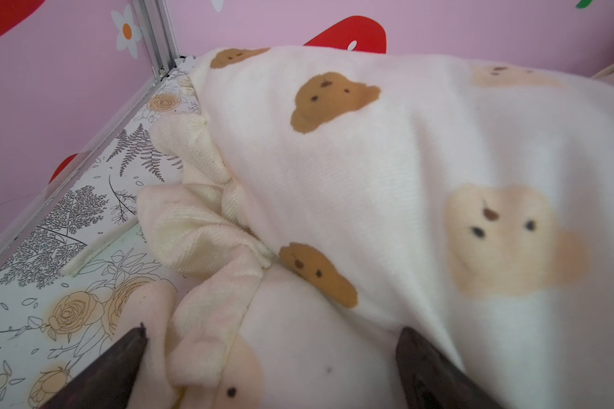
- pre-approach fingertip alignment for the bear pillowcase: Right by 49 millimeters; up by 56 millimeters.
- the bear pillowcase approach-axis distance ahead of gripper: 5 millimeters.
